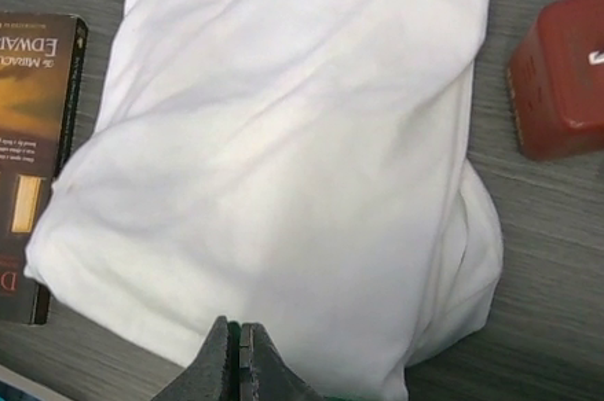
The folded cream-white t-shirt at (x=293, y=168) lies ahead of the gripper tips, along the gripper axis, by 13.7 cm.
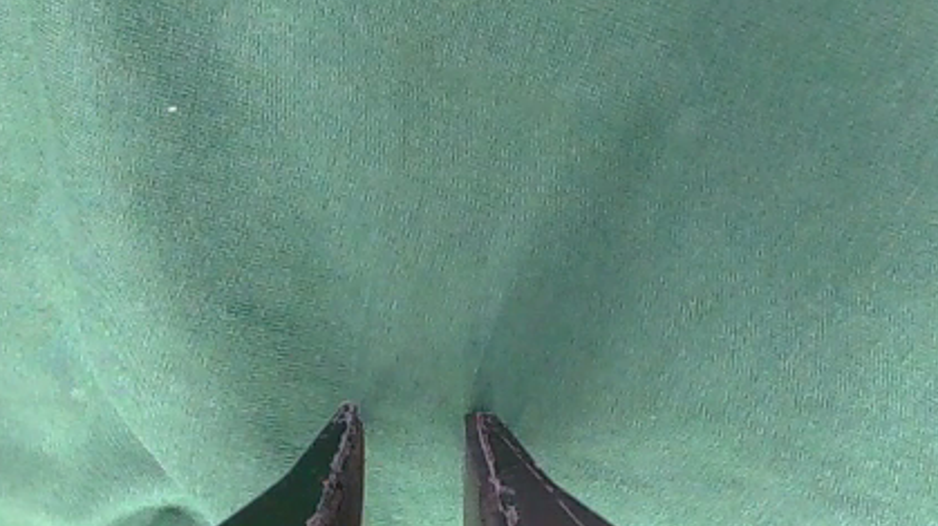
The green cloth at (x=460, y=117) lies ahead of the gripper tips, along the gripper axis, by 2.1 cm.
